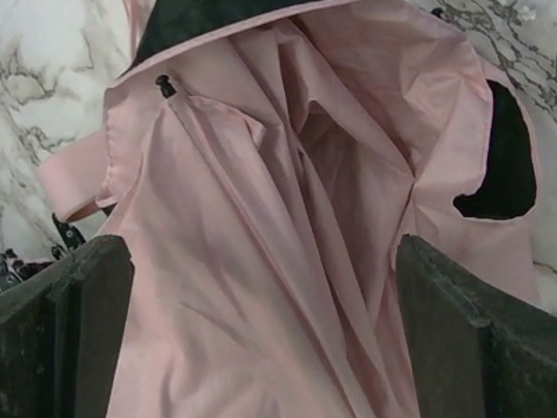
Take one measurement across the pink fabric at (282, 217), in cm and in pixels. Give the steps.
Physical size: about 16.4 cm
Opposite edges: (57, 217), (529, 217)
Size in pixels = 529 - 57 = 472 px
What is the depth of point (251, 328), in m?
0.170
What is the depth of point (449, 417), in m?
0.100
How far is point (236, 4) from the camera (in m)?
0.146
